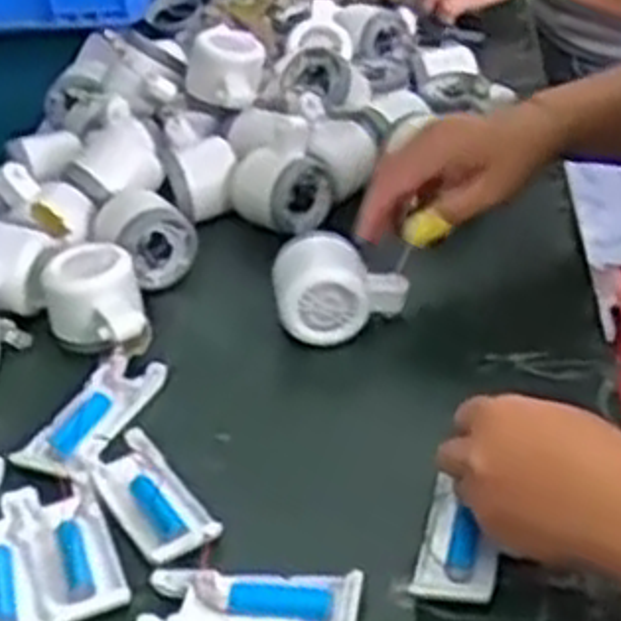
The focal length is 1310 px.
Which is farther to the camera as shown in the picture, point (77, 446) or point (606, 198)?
point (606, 198)

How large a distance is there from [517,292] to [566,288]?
34 mm

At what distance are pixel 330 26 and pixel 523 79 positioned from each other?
7.25 inches

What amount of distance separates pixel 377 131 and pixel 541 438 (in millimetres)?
444

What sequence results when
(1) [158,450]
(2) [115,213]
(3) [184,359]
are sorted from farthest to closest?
(2) [115,213]
(3) [184,359]
(1) [158,450]

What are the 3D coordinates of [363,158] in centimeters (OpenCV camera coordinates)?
(4.1, -11.6, 100.2)

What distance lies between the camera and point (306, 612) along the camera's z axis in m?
0.658

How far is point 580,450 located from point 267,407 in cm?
26.5

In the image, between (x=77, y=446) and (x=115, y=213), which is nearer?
(x=77, y=446)

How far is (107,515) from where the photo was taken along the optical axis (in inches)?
29.34

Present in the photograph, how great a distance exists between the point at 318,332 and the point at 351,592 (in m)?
0.224

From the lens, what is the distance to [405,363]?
842 mm

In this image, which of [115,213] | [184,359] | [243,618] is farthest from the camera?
[115,213]

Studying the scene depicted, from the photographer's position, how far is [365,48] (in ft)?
3.913

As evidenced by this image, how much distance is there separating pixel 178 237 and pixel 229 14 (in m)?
0.535

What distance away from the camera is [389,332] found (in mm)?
878

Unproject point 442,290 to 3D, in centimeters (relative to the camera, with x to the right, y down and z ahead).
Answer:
(9.2, -1.4, 90.8)

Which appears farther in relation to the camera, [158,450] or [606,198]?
[606,198]

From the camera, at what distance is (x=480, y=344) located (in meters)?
0.852

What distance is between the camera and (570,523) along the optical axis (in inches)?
23.13

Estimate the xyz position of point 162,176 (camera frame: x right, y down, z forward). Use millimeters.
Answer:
(-110, -101, 989)

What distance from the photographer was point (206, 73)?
1.061 meters

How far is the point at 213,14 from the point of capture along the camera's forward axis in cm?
141.4
